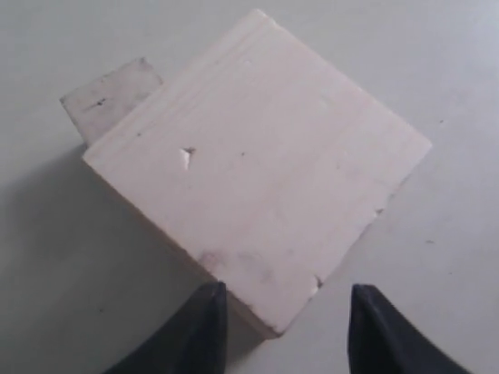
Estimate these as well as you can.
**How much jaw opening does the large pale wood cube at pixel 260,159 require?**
79 millimeters

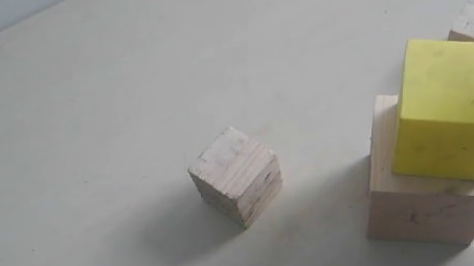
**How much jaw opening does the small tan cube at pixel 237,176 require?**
65 millimeters

